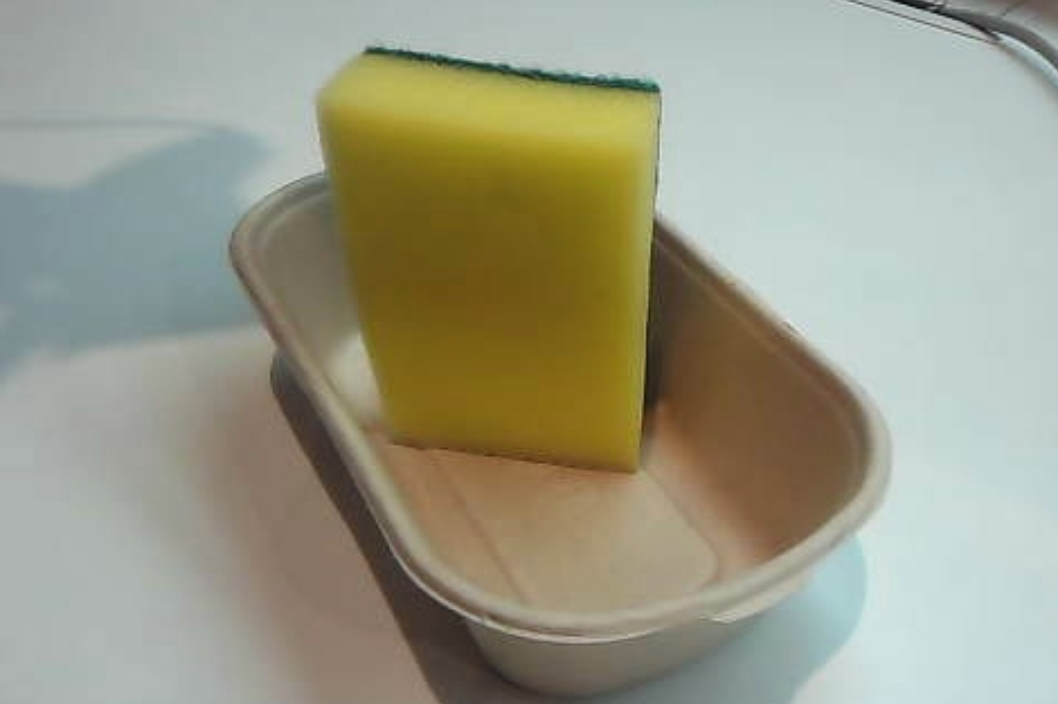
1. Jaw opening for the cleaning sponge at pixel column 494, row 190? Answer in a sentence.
The breadth of the cleaning sponge at pixel column 494, row 190 is about 6.9 centimetres.
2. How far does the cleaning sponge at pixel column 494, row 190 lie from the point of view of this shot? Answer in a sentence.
The z-distance from the camera to the cleaning sponge at pixel column 494, row 190 is 21.7 centimetres.
